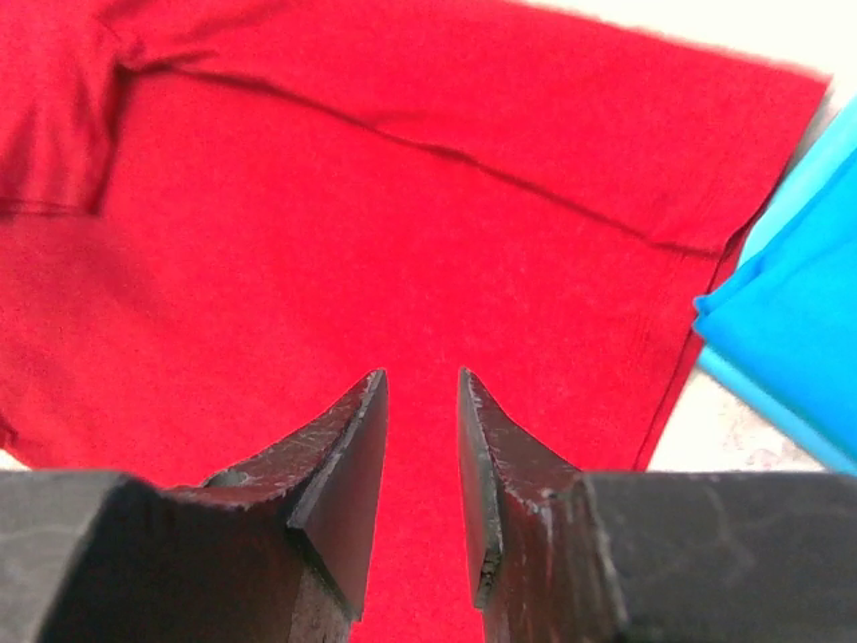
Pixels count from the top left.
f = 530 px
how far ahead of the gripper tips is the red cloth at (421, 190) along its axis roughly 16.4 centimeters
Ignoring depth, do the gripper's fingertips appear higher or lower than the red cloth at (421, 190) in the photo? lower
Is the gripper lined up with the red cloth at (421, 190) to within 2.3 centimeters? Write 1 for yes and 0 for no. 0
